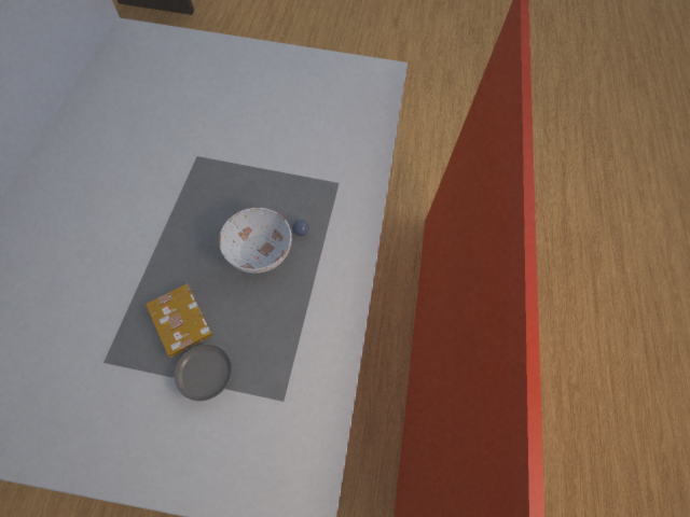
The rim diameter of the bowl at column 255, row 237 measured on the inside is 15.3 cm.
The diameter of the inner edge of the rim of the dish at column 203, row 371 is 11.1 cm.
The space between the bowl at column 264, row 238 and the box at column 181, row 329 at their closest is 10.4 cm.
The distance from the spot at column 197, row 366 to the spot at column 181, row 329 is 8.7 cm.
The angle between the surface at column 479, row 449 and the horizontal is 90 deg.
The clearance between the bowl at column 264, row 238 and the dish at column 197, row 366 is 16.6 cm.
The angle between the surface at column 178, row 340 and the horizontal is 0 deg.
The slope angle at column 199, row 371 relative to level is 0 deg.
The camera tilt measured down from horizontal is 63 deg.
